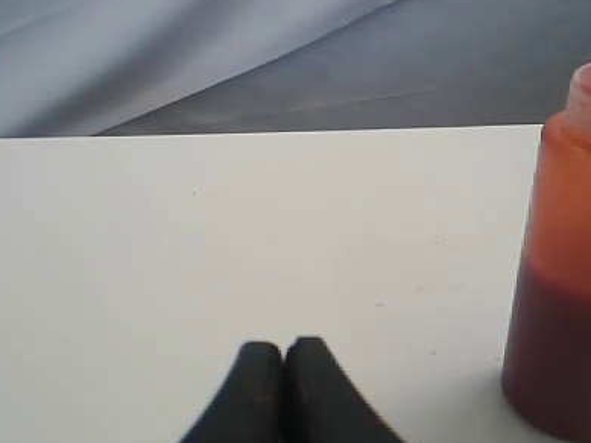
measured depth of point 53,149: 68 centimetres
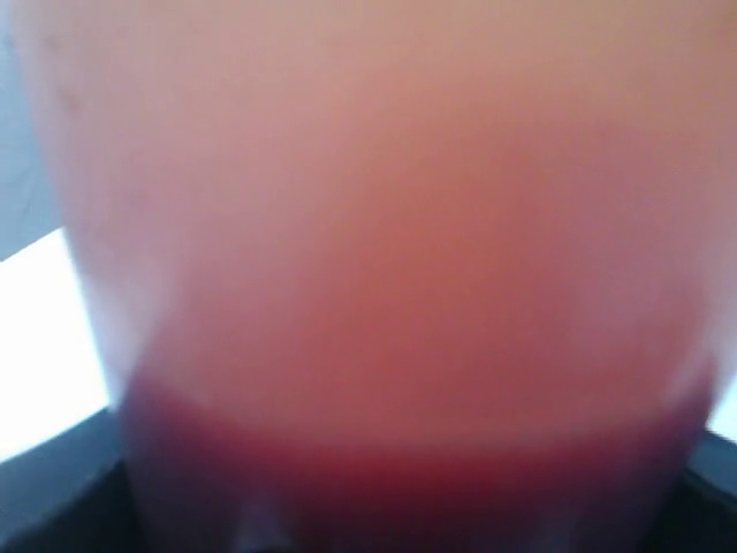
measured depth of point 17,377: 30 centimetres
